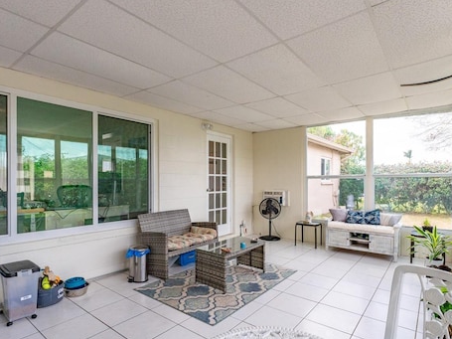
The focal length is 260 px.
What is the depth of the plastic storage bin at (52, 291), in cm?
286.5
